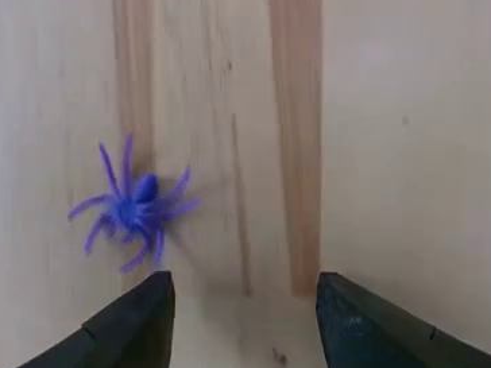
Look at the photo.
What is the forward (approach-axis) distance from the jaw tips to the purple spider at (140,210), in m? Looking down the gripper's axis, the fingertips are behind the purple spider at (140,210) by 0.009 metres.
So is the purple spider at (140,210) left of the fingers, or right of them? Compared with the jaws, the purple spider at (140,210) is off to the left.
